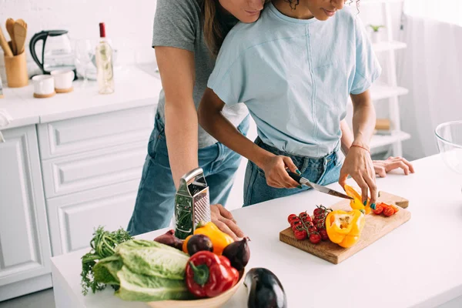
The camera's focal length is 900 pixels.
Input: Pick the farther one: the red bell pepper at [209, 274] or the knife at [317, 186].
Output: the knife
Input: What's the 3D distance the metal cheese grater at [191, 203] to the knife at [317, 186]?
Output: approx. 1.5 feet
Input: Grasp planning: width of the red bell pepper at [209, 274]?
Output: approx. 0.3 feet
Input: In the real world, how wide is the wine bottle at [104, 63]?
Output: approx. 0.2 feet
